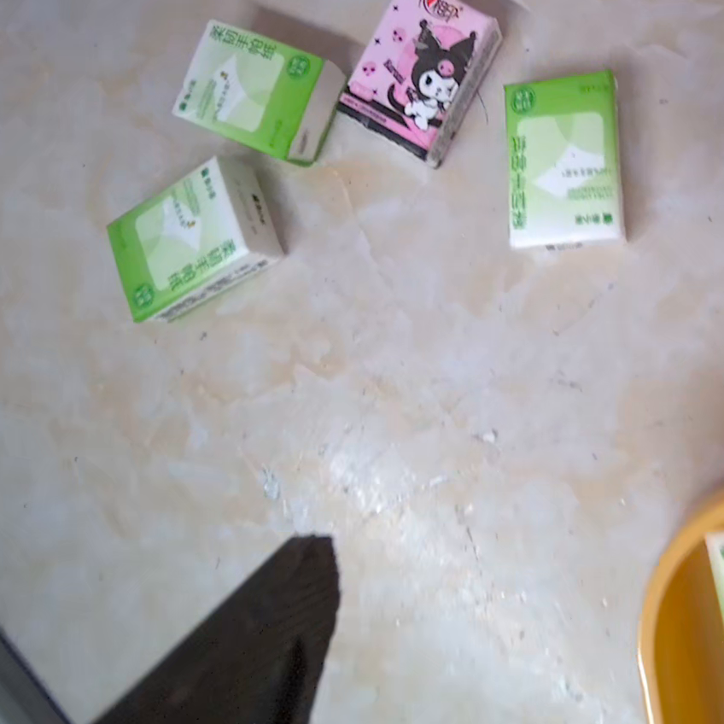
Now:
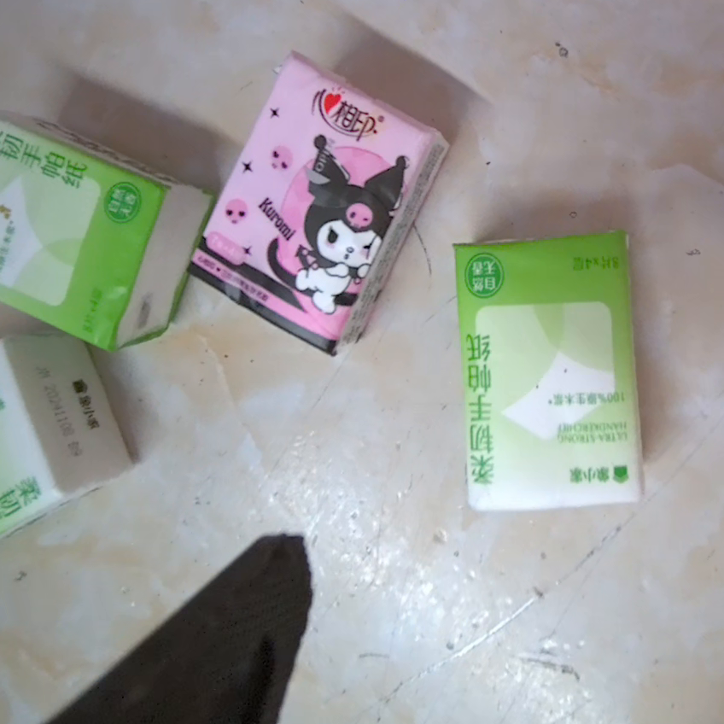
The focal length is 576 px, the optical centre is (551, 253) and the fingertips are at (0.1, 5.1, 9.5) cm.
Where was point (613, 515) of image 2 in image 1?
[606, 274]
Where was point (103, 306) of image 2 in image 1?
[282, 130]
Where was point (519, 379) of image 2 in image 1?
[544, 161]
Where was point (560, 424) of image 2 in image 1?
[569, 188]
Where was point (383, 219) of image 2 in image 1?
[460, 72]
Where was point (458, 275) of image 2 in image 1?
[506, 101]
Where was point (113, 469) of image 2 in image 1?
[274, 253]
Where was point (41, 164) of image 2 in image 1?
[248, 46]
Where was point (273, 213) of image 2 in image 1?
[392, 68]
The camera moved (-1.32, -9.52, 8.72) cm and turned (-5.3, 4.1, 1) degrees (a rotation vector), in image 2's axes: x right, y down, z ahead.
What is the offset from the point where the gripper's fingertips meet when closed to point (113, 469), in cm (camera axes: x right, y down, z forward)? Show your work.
Match in image 1: (274, 253)
Lens distortion: small
Corrected for the turn = (274, 253) rotated by (5.3, -4.1, -1) degrees = (220, 204)
Parallax in y = 204 - 469 = -265 px
Pixels from centre = 204 - 253 = -49 px
Depth = (focal length * move down - pixels from centre * move ahead) / parallax = (576 * (-9.52) - (-49) * 8.72) / (-265) = (-5483.52 - (-427.28)) / (-265) = -5056.24 / (-265) = 19.1 cm
Right of the camera ~ -14.6 cm
Down from the camera ~ 6.7 cm
Offset = (right, down, depth) - fingertips = (-14.6, 6.7, 19.1) - (0.1, 5.1, 9.5) = (-14.7, 1.6, 9.6) cm
Is that point where the fingertips would close? no
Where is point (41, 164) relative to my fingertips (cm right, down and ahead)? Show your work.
Match in image 1: (248, 46)
Lens distortion: small, but non-square pixels can throw off triangulation
Depth by eye ~ 18.5 cm
Right of the camera ~ -16.5 cm
Down from the camera ~ -2.7 cm
Offset = (right, down, depth) - fingertips = (-16.5, -2.7, 18.5) - (0.1, 5.1, 9.5) = (-16.6, -7.8, 9.0) cm
Is that point where the fingertips would close? no
